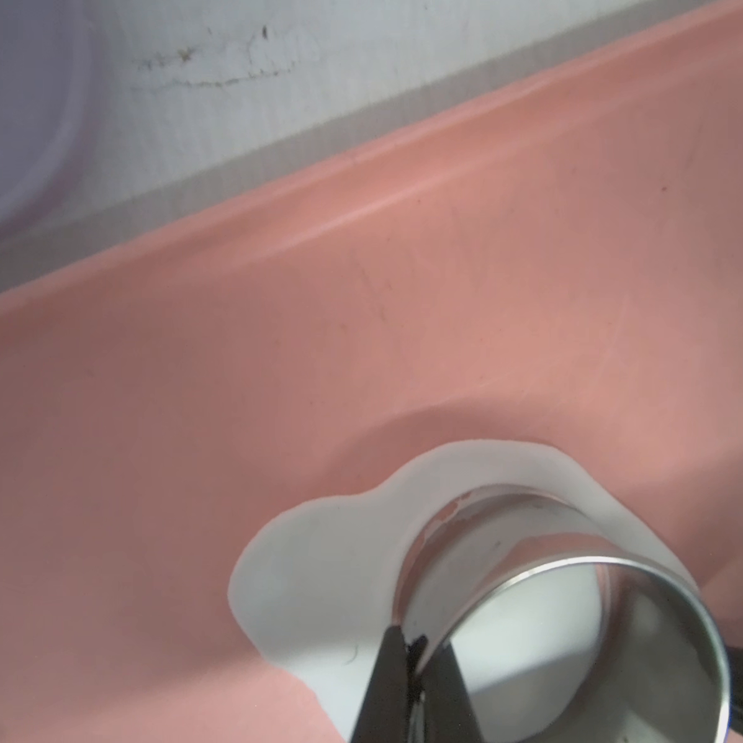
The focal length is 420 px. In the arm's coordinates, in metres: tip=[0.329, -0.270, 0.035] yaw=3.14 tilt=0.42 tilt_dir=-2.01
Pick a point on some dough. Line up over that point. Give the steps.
Dough: pixel (319, 567)
Going straight down, the gripper lands at: (373, 581)
Error right in the image ≈ -0.014 m
Error up in the image ≈ 0.005 m
Image right, in the arm's axes = (cos(yaw), sin(yaw)) = (cos(3.14), sin(3.14)) = (-1.000, 0.002)
Image up, in the arm's axes = (-sin(yaw), cos(yaw)) = (-0.002, -1.000)
Move = error right × image right + error up × image up = -0.014 × (-1.000, 0.002) + 0.005 × (-0.002, -1.000) = (0.014, -0.005) m
Target = tip + move = (0.329, -0.270) + (0.014, -0.005) = (0.343, -0.275) m
Length of the move = √(0.014² + (-0.005)²) = 0.015 m
Lined up already (within 0.02 m)? 0.015 < 0.02, so yes
